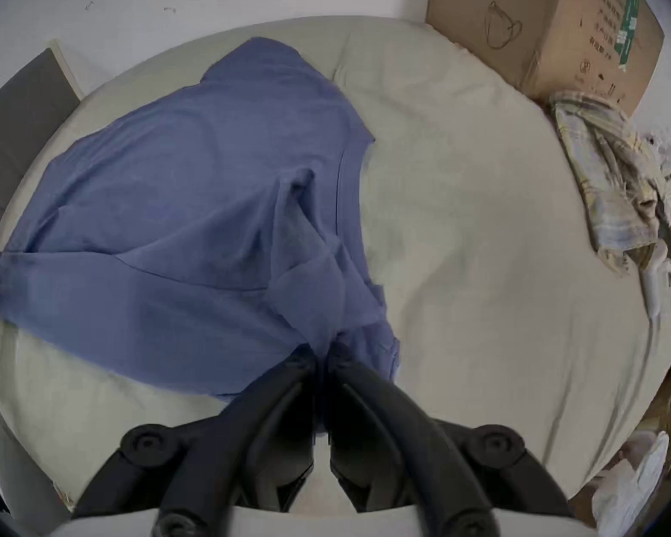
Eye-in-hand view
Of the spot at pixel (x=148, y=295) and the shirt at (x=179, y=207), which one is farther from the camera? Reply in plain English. Of the shirt at (x=179, y=207) and the spot at pixel (x=148, y=295), the one with the larger depth is the shirt at (x=179, y=207).
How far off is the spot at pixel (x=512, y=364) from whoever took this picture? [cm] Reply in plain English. The distance from the camera to the spot at pixel (x=512, y=364) is 14 cm.
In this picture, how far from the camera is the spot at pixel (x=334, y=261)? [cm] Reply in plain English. The spot at pixel (x=334, y=261) sits 16 cm from the camera.
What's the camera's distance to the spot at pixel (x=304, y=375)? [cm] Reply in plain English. As far as I can tell, the spot at pixel (x=304, y=375) is 9 cm from the camera.
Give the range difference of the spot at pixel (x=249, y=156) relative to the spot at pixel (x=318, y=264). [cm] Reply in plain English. With the spot at pixel (x=318, y=264) set to zero depth, the spot at pixel (x=249, y=156) sits at 4 cm.
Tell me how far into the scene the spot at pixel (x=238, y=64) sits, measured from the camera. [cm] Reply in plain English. The depth at the spot at pixel (x=238, y=64) is 28 cm.
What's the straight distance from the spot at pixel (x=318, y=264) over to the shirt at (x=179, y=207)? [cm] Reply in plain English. distance from the spot at pixel (x=318, y=264) to the shirt at (x=179, y=207) is roughly 14 cm
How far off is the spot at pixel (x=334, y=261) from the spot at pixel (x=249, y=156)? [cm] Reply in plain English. Measured in 3D, the distance from the spot at pixel (x=249, y=156) to the spot at pixel (x=334, y=261) is 14 cm.
